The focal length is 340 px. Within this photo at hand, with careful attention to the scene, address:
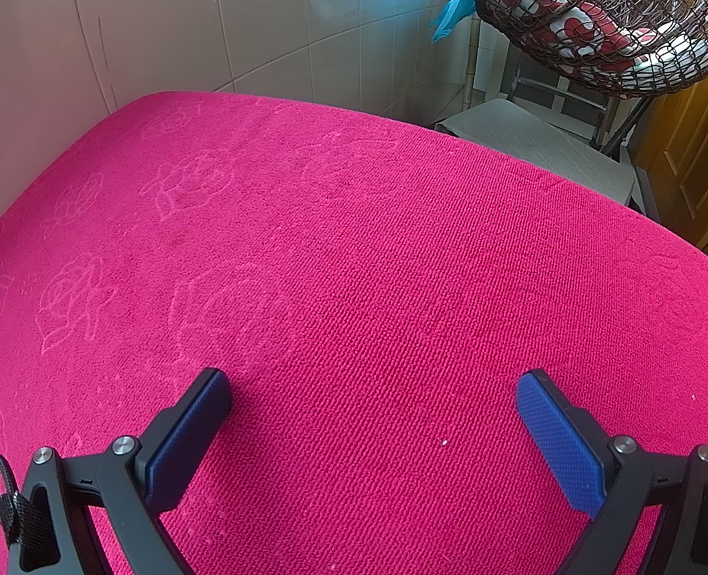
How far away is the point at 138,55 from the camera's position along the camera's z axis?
0.876 feet

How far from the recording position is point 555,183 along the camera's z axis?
16.8 cm

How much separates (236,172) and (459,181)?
128 millimetres

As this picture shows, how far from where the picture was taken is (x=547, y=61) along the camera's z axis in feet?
2.149

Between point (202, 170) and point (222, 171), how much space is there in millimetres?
17

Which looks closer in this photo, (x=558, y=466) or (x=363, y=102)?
(x=558, y=466)

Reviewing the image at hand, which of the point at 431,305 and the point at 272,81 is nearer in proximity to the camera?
the point at 431,305

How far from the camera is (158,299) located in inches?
5.46

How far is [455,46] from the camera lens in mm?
1254

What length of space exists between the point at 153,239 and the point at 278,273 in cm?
8.1

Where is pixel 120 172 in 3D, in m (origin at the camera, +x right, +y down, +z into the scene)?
(-0.178, -0.083, 0.202)

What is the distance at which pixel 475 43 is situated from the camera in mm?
1095

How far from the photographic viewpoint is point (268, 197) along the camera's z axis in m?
0.169

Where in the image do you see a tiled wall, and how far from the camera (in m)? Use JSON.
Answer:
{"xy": [184, 11], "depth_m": 0.279}

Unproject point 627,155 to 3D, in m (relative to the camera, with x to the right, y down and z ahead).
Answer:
(1.491, -0.714, 1.310)

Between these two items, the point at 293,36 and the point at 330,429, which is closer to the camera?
the point at 330,429

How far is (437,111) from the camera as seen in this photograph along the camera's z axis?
1.423 metres

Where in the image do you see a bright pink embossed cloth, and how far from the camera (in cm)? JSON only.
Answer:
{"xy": [377, 260], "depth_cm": 14.2}

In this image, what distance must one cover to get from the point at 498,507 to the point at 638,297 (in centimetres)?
12.1
